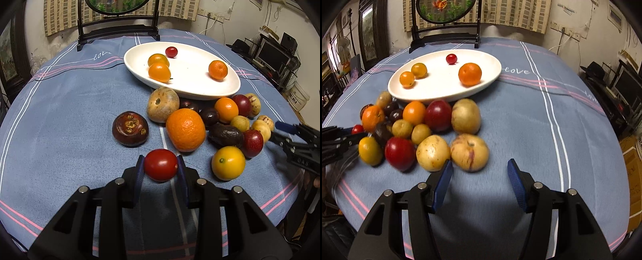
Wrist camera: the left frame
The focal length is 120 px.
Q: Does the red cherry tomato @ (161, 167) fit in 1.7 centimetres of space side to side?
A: No
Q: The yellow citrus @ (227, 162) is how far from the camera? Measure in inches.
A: About 4.0 inches
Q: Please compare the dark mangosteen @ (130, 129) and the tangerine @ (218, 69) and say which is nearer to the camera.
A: The dark mangosteen
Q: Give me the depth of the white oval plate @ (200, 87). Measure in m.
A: About 0.215 metres
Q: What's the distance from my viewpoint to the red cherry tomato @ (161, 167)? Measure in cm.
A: About 10.0 centimetres
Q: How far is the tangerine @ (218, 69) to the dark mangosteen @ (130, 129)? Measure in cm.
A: About 21.8 centimetres
